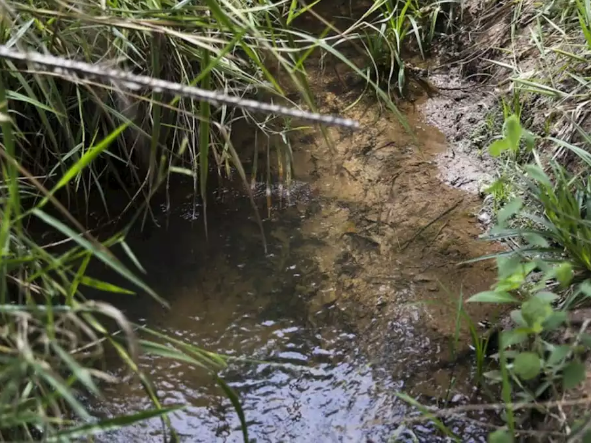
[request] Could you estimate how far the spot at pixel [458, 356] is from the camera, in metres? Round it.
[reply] About 1.2 metres from the camera.
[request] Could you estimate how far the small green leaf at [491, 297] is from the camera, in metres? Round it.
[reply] About 1.1 metres from the camera.
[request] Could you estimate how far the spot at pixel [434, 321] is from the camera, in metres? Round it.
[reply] About 1.2 metres from the camera.
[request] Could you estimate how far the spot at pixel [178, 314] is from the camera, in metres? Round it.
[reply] About 1.2 metres from the camera.
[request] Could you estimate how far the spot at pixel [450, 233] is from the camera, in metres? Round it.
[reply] About 1.4 metres from the camera.
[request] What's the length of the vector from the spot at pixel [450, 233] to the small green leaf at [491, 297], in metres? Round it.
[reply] Around 0.3 metres.
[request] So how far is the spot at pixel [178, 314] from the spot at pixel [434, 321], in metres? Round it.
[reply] Approximately 0.4 metres.
